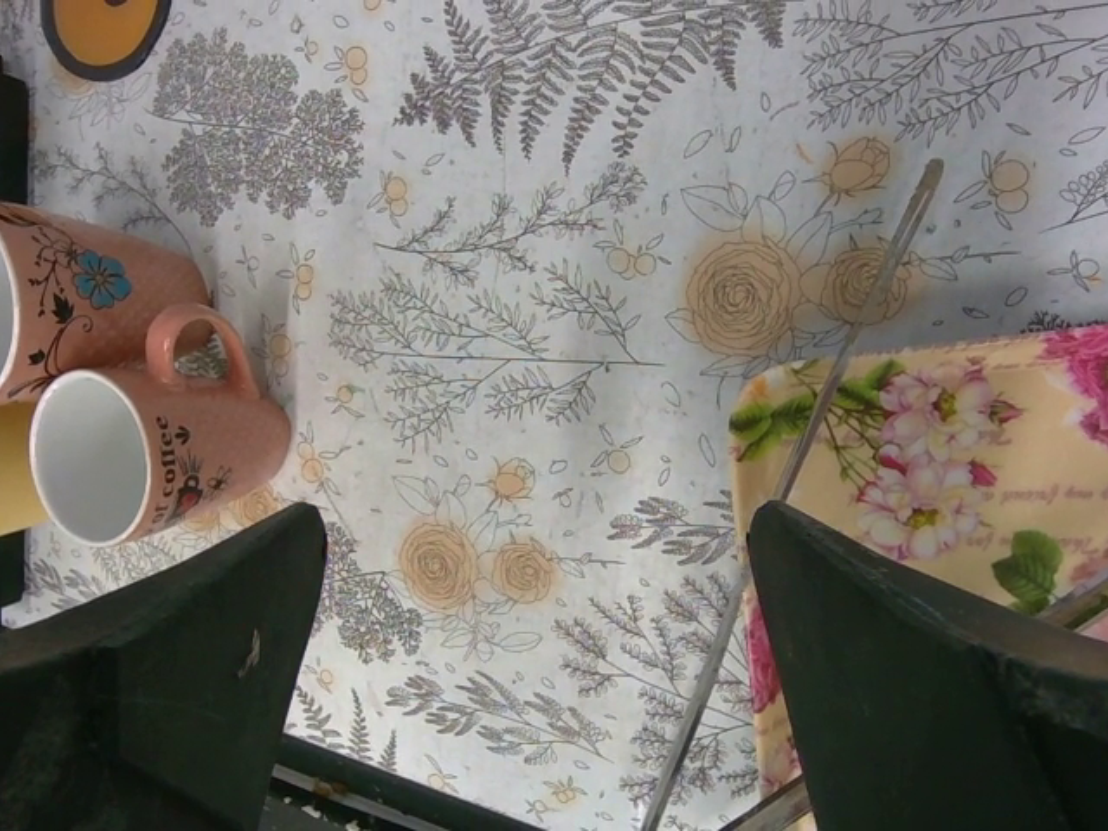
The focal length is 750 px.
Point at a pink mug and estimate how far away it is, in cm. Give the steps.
Position in the image: (158, 442)
Opposite edges: (110, 369), (194, 510)
Size in the image = √((194 − 110)² + (510 − 369)²) = 164 px
Physical size ≈ 6.3 cm
Depth = focal length × physical size / size in the image = 750 × 6.3 / 164 = 28.8 cm
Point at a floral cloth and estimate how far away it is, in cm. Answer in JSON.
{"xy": [530, 212], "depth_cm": 29.8}
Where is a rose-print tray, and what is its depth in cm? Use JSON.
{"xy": [1010, 449], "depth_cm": 23.8}
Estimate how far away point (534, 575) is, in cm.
31.5
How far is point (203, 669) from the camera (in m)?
0.096
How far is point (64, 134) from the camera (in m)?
0.398
